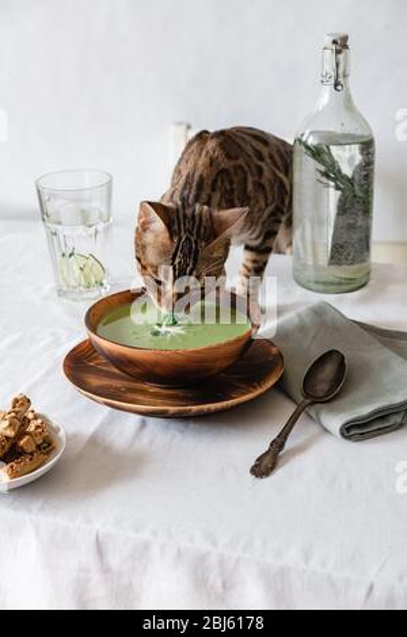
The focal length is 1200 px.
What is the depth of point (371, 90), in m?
1.770
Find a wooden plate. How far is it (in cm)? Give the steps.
Pixel: (175, 400)
Edge pixels: (72, 384), (278, 378)
Apparent span = √((278 − 72)² + (384 − 378)²) = 206 px
Real span ≈ 19.9 cm
Distance from the camera = focal length × real span / apparent span = 1200 × 19.9 / 206 = 115.9 cm
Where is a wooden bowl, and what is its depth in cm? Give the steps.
Pixel: (170, 358)
Edge pixels: (91, 342), (244, 350)
Apparent span = √((244 − 91)² + (350 − 342)²) = 153 px
Real span ≈ 14.4 cm
Distance from the camera = focal length × real span / apparent span = 1200 × 14.4 / 153 = 112.9 cm
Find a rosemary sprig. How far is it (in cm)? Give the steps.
Pixel: (331, 170)
Edge pixels: (301, 138), (358, 198)
Apparent span = √((358 − 301)² + (198 − 138)²) = 83 px
Real span ≈ 9.7 cm
Distance from the camera = focal length × real span / apparent span = 1200 × 9.7 / 83 = 140.2 cm
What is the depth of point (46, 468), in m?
1.054
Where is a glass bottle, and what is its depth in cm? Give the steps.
Pixel: (334, 183)
Edge pixels: (331, 292), (337, 34)
Apparent span = √((337 − 331)² + (292 − 34)²) = 258 px
Real span ≈ 30.7 cm
Distance from the camera = focal length × real span / apparent span = 1200 × 30.7 / 258 = 142.8 cm
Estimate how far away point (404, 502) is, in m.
1.032
